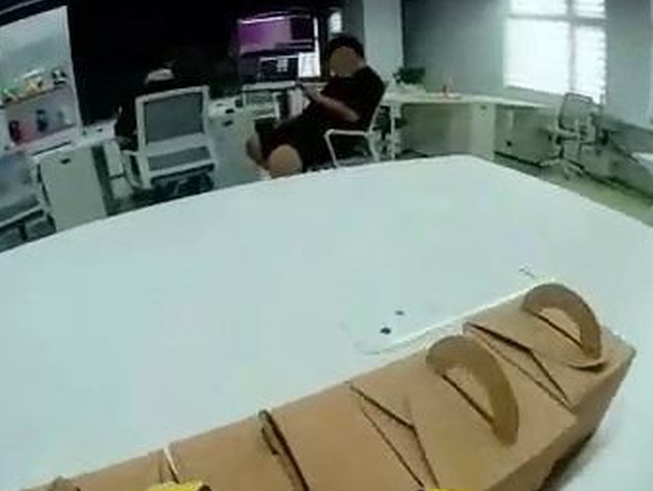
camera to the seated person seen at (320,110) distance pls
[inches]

91.6 in.

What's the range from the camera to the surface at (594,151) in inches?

150.0 in.

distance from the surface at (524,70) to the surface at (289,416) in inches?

220.6 in.

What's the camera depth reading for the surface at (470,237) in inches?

23.3 in.

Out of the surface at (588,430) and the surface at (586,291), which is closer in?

The surface at (588,430).

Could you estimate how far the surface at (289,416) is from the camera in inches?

7.4 in.

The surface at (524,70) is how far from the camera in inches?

177.9 in.

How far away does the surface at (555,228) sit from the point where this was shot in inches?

24.8 in.

